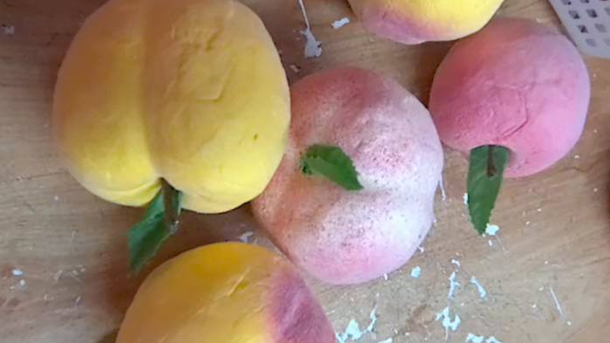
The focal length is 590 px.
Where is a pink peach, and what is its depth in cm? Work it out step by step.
Pixel: (350, 236)
Opposite edges: (321, 279), (387, 78)
Span in the image = sqrt((387 - 321)^2 + (279 - 78)^2) = 212 px
True span: about 7.5 cm
Distance = focal length * true span / span in the image = 590 * 7.5 / 212 = 20.9 cm
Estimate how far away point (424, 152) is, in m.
0.224
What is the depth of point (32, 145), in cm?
22.2
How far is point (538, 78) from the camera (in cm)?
26.4
